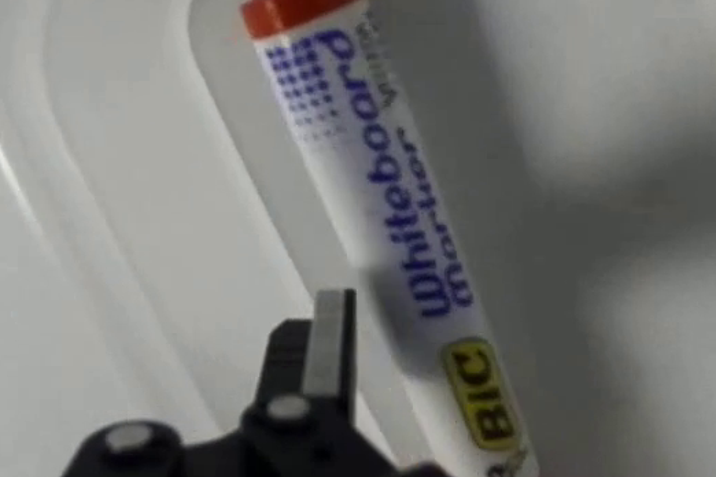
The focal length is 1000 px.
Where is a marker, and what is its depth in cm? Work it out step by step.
Pixel: (309, 13)
Edge pixels: (364, 278), (459, 242)
Size in the image = sqrt((459 - 364)^2 + (278 - 242)^2) = 102 px
Real size ≈ 1.7 cm
Depth = focal length * real size / size in the image = 1000 * 1.7 / 102 = 16.7 cm
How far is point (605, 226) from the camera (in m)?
0.182
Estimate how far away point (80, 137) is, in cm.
17.8
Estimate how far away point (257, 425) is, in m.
0.120
